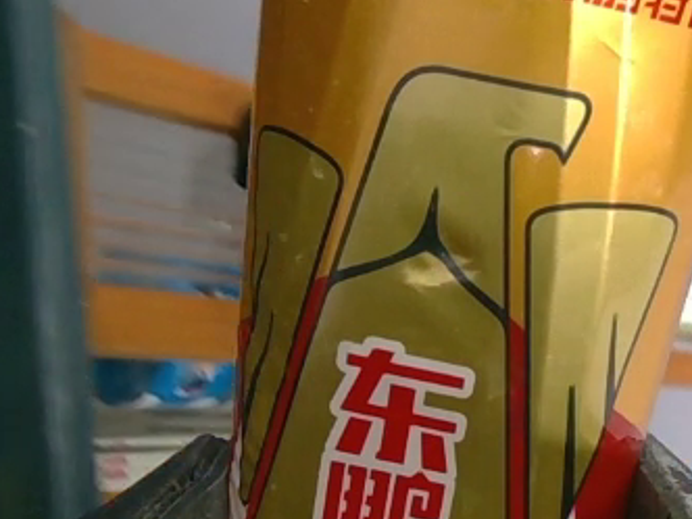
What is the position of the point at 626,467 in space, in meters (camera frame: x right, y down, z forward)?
(0.036, 0.027, 0.111)

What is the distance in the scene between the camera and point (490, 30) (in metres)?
0.10

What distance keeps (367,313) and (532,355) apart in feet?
0.07

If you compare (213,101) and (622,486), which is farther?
(213,101)

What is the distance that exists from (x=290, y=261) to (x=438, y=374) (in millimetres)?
22

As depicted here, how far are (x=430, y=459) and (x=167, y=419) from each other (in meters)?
0.32

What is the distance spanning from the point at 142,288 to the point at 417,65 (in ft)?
0.64

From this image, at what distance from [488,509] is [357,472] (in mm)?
17

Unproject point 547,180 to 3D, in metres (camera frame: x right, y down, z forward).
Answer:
(0.023, -0.009, 0.100)

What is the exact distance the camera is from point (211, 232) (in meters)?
0.31

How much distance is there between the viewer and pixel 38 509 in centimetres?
19.4

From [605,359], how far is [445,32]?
0.140 ft

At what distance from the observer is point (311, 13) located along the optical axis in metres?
0.10

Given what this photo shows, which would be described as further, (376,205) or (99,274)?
(99,274)

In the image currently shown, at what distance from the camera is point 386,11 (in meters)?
0.10

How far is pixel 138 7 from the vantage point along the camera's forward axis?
38.8cm

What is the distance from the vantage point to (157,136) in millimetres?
316

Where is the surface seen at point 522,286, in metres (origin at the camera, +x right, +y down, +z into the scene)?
(0.021, 0.003, 0.103)

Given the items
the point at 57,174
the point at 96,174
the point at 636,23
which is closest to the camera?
the point at 636,23

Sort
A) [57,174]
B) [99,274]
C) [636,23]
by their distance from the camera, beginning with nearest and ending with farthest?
[636,23] → [57,174] → [99,274]

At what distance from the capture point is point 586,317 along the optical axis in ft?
0.34

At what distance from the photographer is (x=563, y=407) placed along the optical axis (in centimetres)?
10.6

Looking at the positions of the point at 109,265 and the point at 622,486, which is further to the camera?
the point at 109,265
